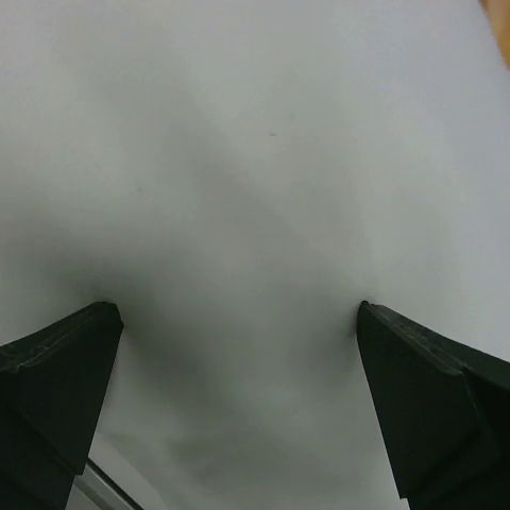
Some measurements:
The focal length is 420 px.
> Estimate the distance between the camera and the pillow seen at <239, 191>.
13.4 centimeters
> What lateral offset do the fingertips have to make up to be aligned with the pillow seen at <239, 191>?
right 0.3 centimeters
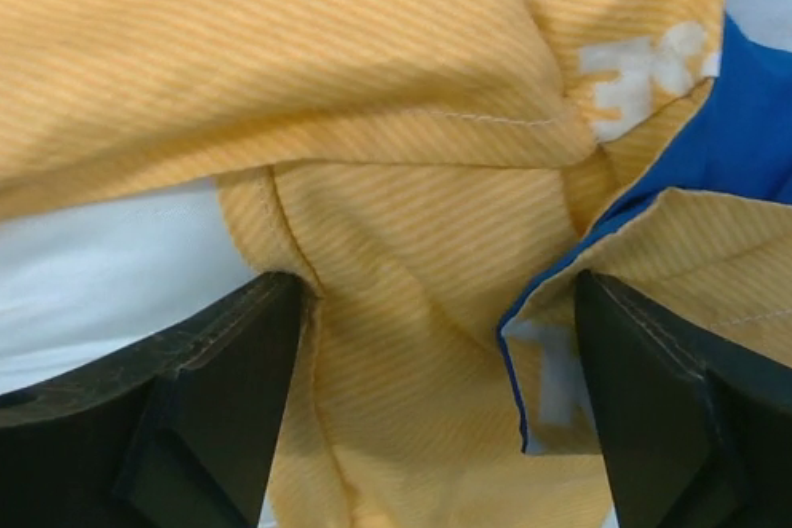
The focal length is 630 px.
> Estimate the distance between the camera and the pillowcase seen at <331, 11>.
10.5 centimeters
> What lateral offset do the fingertips have to make up to be aligned with the pillow seen at <59, 283>?
left 7.7 centimeters
